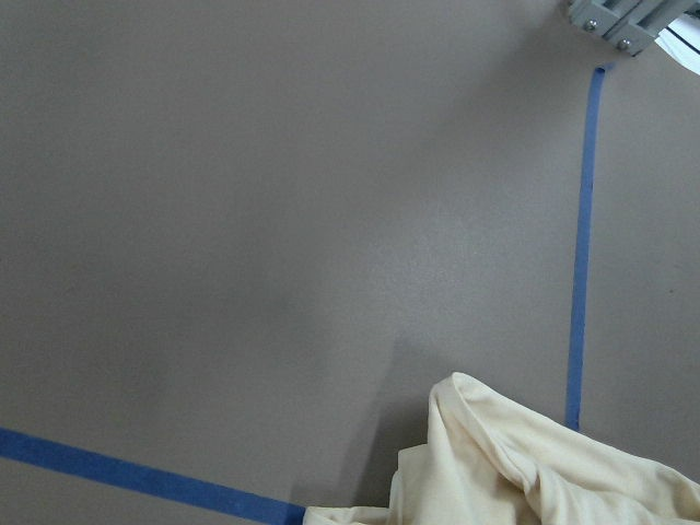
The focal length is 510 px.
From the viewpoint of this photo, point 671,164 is 383 mm away.
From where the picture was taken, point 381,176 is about 294 mm away.
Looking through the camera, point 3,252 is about 218 mm away.
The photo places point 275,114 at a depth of 284 mm.
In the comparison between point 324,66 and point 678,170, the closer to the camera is point 324,66.
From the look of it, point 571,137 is 357 mm from the camera.
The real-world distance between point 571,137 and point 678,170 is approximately 99 mm.
